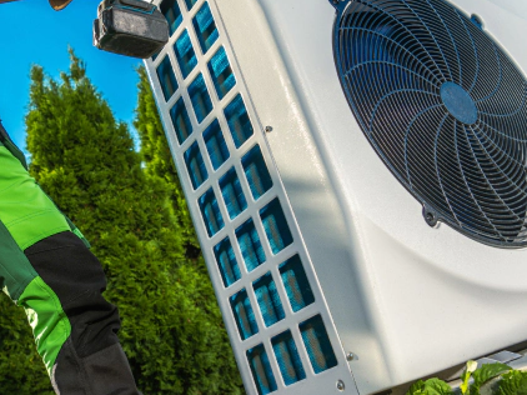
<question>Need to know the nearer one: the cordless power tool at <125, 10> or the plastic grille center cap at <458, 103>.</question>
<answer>the cordless power tool</answer>
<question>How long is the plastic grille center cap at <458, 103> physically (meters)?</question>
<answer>roughly 0.091 meters</answer>
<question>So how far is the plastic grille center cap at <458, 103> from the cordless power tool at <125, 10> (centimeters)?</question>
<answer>roughly 66.5 centimeters</answer>
